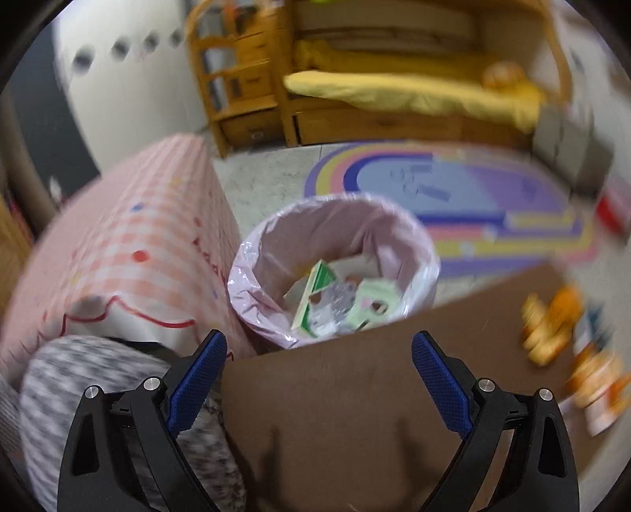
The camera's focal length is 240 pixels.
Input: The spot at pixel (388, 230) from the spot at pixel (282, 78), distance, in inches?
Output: 43.3 inches
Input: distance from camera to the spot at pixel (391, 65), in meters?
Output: About 1.449 meters.
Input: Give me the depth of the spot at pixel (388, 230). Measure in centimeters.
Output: The depth is 37.3 centimeters.
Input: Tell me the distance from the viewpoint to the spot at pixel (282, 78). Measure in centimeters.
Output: 94.3 centimeters, roughly.
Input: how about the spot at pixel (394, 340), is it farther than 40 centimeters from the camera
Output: No.
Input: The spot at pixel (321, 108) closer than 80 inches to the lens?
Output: Yes.
